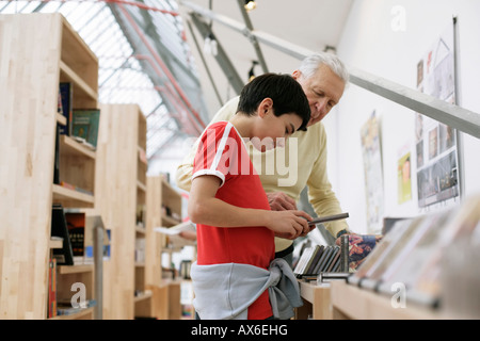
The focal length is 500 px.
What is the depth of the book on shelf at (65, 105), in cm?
280.9
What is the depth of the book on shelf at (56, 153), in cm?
257.5
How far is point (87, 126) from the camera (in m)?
3.164
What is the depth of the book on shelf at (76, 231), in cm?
294.3
